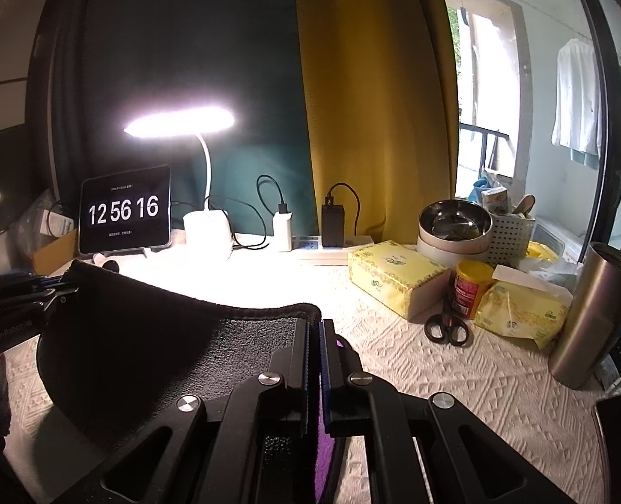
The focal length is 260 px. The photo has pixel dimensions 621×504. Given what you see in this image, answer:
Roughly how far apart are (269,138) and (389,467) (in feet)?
1.58

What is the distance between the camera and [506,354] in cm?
23.0

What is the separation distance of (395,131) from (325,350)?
1.265 ft

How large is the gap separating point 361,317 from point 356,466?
0.19 meters

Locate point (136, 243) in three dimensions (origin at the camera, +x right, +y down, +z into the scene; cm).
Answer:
(-37.0, -2.0, 47.3)

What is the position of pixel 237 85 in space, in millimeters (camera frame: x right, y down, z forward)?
(-132, -301, 395)

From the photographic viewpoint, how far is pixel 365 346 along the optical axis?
0.28 metres

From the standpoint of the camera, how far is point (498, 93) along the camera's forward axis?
4.838ft

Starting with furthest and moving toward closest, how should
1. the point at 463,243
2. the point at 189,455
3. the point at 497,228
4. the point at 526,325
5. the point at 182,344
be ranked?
the point at 497,228
the point at 463,243
the point at 526,325
the point at 182,344
the point at 189,455

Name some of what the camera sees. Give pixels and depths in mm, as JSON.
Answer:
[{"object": "table", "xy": [466, 363], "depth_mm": 234}]

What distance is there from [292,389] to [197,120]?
0.34m

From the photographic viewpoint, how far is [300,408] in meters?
0.07

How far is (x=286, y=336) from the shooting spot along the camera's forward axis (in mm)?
148

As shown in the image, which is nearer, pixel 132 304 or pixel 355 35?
pixel 132 304

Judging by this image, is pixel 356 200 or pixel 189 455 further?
pixel 356 200

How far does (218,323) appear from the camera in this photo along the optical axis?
0.540 ft

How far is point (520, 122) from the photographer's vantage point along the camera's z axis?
138.7cm

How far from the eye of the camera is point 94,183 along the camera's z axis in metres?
0.45
